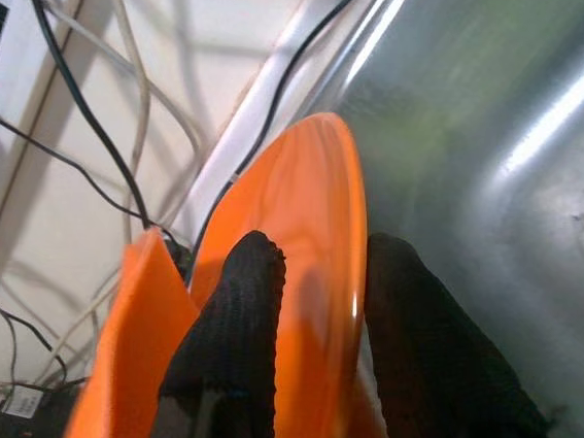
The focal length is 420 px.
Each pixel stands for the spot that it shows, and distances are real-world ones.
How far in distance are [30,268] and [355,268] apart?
514 millimetres

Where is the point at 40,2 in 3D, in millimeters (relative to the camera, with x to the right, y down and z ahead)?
(-185, -159, 306)

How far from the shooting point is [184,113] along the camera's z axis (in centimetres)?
42.4

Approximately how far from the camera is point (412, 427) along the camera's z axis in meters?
0.07

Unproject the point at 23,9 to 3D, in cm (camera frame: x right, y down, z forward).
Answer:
(-21.4, -16.7, 33.1)

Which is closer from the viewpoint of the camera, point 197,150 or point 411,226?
point 411,226

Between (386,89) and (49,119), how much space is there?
1.039 feet

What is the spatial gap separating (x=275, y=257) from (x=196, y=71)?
36.5 cm

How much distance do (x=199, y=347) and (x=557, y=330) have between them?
0.28 metres

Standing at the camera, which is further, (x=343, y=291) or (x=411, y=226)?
(x=411, y=226)

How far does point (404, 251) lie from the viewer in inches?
3.38

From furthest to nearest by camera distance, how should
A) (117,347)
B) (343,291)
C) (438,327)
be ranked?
(117,347), (343,291), (438,327)

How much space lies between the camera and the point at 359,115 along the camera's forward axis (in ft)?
1.04

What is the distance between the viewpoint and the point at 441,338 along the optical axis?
67 mm

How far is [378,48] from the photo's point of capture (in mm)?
313

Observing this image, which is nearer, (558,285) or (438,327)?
(438,327)

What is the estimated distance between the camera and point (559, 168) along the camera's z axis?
0.32 m

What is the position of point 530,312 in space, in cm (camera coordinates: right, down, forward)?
(16.0, 6.3, 28.0)

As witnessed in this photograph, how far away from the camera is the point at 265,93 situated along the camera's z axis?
1.359 feet

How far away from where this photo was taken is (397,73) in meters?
0.32

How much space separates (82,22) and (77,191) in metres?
0.17

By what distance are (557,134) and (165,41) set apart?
1.134ft

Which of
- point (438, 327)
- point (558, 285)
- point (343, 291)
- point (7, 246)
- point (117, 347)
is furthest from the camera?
point (7, 246)
